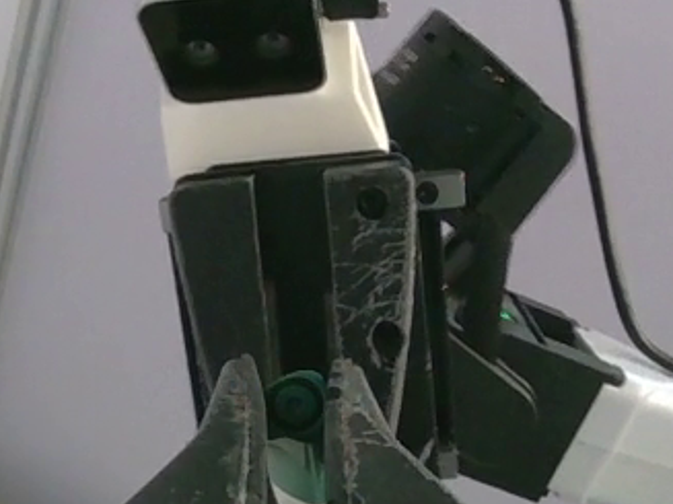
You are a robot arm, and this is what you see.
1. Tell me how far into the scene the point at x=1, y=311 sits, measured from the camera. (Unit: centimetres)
~87.5 cm
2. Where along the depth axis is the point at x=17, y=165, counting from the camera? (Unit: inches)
~32.1 in
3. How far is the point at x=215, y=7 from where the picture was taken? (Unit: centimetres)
~20.4 cm
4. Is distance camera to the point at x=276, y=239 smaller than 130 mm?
no
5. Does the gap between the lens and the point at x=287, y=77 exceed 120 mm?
yes
